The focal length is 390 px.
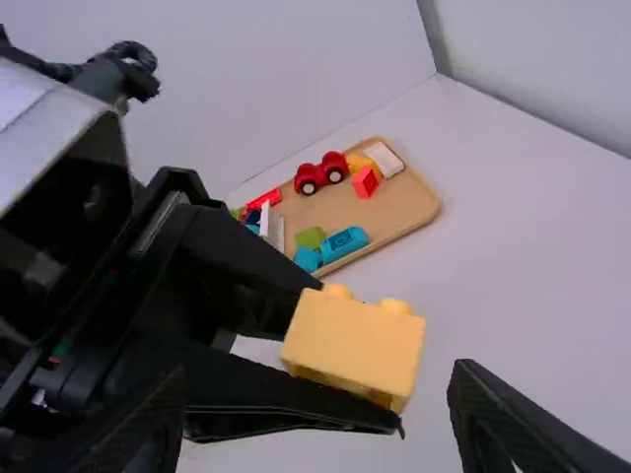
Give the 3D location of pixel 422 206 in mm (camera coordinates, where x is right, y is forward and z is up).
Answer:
(134, 491, 44)

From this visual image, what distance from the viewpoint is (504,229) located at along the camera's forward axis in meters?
0.407

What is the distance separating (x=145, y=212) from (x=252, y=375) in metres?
0.070

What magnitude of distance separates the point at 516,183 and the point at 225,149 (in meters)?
0.538

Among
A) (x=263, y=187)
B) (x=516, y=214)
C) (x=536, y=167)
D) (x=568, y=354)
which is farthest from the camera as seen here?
(x=263, y=187)

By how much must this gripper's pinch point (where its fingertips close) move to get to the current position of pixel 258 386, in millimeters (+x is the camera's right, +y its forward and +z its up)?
(-16, 9, -4)

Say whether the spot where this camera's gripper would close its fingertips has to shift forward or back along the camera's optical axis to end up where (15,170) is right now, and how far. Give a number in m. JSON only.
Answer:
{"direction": "back", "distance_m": 0.029}

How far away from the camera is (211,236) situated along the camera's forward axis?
0.127 m

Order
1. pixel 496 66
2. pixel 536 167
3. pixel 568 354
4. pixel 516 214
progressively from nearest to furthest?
pixel 568 354 < pixel 516 214 < pixel 536 167 < pixel 496 66

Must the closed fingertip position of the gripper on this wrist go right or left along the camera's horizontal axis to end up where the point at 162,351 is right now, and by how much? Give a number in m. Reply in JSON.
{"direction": "left", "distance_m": 0.043}

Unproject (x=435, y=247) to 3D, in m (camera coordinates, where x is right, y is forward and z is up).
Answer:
(0.133, 0.434, -0.008)

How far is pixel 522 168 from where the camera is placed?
46.3cm

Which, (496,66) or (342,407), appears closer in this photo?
(342,407)

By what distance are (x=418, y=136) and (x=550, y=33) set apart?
218 mm

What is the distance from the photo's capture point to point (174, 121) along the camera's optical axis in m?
0.720

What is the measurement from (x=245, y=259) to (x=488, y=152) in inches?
18.98

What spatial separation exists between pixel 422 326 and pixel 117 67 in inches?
4.03

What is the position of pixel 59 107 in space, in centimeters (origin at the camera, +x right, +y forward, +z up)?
(-4.8, 7.1, 2.5)

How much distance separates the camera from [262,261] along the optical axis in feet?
0.409

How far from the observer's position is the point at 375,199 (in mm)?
549

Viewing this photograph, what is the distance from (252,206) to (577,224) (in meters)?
0.477

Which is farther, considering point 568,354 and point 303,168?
point 303,168

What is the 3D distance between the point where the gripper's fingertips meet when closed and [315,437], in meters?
0.276

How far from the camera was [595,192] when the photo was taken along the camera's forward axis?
0.387 m

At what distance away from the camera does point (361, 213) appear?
541mm

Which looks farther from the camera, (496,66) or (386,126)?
(386,126)

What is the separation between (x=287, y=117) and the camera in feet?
2.492
